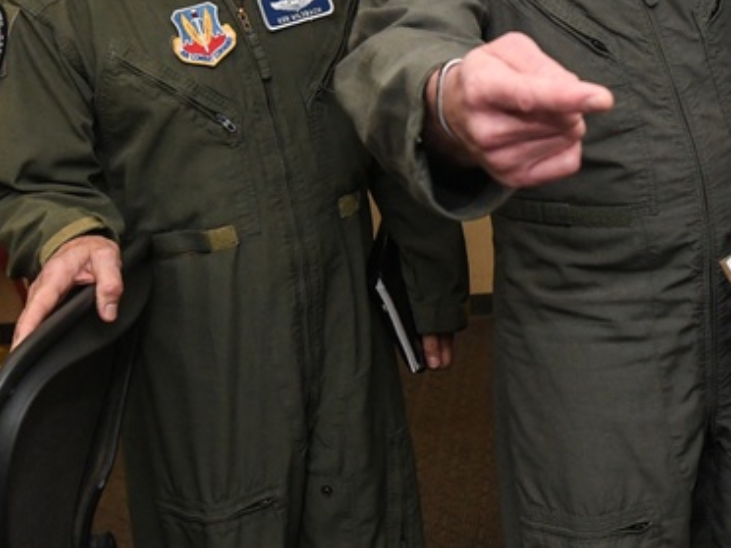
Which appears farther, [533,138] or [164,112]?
[164,112]

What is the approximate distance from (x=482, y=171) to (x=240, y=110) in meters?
0.62

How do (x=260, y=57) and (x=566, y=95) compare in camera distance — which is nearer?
(x=566, y=95)

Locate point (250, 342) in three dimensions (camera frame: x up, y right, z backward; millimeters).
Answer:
(-87, -146, -1677)

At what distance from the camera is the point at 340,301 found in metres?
1.73

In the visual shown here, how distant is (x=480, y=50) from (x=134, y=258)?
545 mm

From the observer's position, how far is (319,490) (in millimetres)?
1785

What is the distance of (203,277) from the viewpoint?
1.66m

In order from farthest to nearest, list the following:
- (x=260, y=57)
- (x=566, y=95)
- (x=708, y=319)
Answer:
(x=260, y=57), (x=708, y=319), (x=566, y=95)

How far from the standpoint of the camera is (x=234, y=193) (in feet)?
5.41

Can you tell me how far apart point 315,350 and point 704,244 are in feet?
1.92

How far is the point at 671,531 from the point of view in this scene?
1.46 m

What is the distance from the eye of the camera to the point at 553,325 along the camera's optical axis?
146cm

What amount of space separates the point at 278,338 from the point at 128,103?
364mm

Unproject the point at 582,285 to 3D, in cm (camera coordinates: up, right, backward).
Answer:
(-1, 25, -142)

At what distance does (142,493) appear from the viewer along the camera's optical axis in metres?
1.79

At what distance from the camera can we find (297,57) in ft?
5.50

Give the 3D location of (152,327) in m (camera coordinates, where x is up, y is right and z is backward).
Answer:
(-0.07, -0.27, -1.69)

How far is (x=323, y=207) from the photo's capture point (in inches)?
66.8

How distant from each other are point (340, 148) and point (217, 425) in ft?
1.32

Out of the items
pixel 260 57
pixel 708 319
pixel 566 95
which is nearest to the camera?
pixel 566 95

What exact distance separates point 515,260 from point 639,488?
12.1 inches
